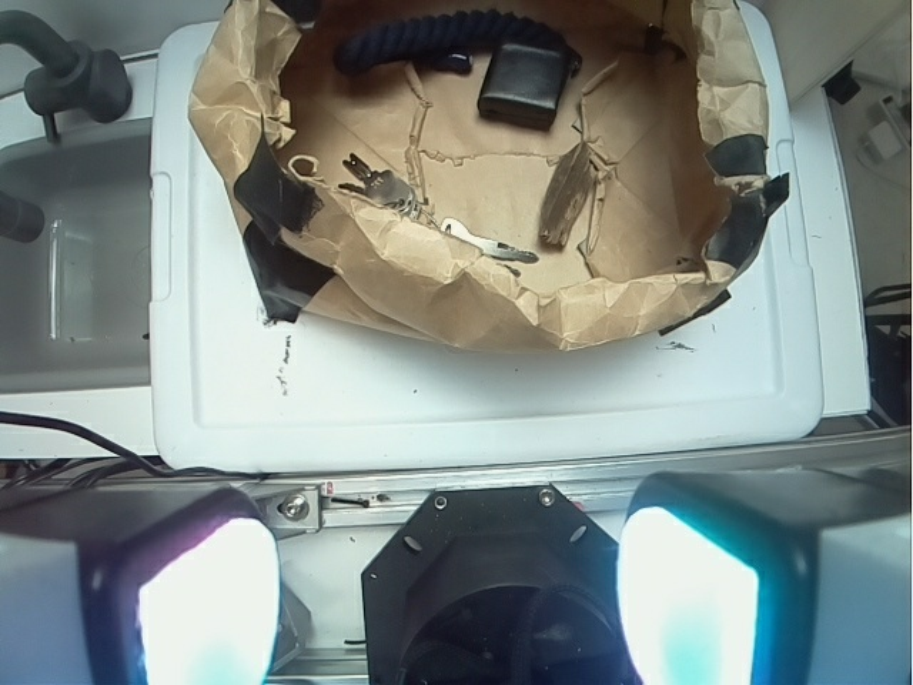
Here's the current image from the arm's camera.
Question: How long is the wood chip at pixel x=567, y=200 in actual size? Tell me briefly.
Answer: Maybe 66 mm.

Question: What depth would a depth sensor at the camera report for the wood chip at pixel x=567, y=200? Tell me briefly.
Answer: Depth: 283 mm.

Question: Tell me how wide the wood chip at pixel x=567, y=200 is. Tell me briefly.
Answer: The wood chip at pixel x=567, y=200: about 24 mm.

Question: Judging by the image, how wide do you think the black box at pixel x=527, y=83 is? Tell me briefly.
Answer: Around 45 mm, I'd say.

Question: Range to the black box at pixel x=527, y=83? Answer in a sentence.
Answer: It's roughly 270 mm from the lens.

